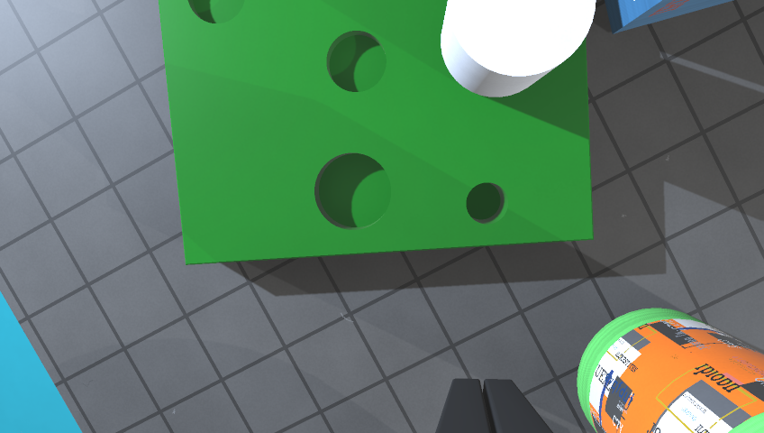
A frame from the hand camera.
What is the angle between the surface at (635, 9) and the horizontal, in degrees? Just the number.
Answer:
90
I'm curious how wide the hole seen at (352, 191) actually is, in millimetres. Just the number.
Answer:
26
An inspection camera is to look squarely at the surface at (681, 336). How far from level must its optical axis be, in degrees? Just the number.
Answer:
0
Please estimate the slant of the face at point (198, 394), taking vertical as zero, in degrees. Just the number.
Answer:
90
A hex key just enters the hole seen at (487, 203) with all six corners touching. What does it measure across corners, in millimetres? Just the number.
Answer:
14
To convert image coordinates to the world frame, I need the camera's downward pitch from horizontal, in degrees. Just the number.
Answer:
84
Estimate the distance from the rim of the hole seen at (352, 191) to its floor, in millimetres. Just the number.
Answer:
8
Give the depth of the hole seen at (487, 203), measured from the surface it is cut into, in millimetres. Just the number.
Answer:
16
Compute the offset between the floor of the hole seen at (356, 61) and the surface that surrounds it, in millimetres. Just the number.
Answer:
6
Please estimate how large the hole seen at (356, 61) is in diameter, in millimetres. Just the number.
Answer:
20
